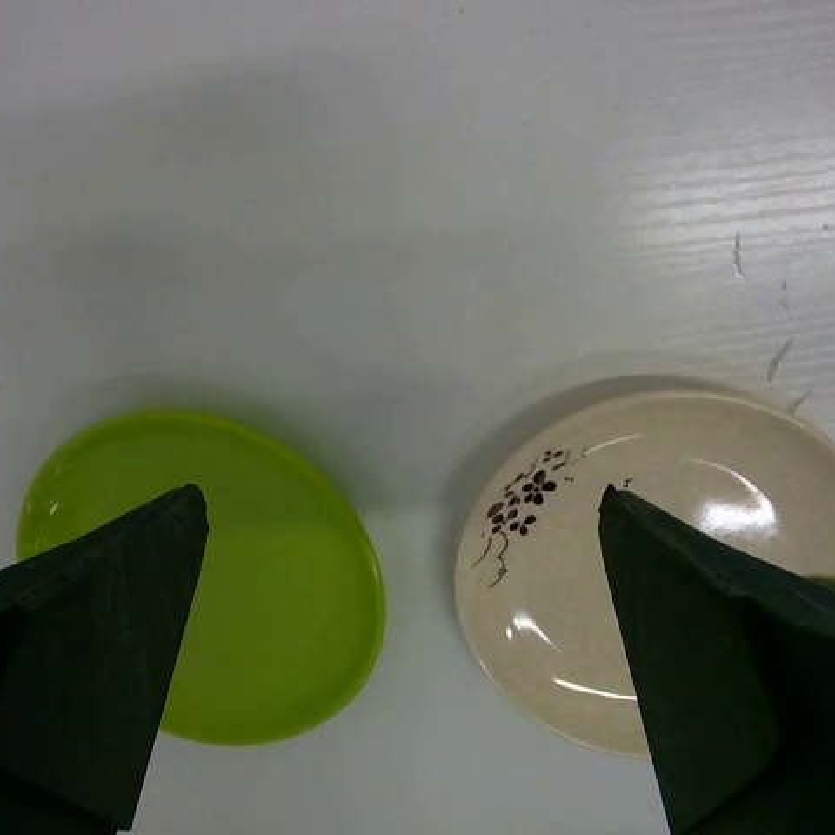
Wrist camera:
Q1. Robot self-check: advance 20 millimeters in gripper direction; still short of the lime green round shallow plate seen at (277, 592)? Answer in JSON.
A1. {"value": true}

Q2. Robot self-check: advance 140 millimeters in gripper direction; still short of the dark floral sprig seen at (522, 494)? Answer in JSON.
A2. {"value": false}

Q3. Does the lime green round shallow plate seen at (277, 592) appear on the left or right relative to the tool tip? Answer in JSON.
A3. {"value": "left"}

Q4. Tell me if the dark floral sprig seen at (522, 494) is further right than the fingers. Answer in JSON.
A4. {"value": true}

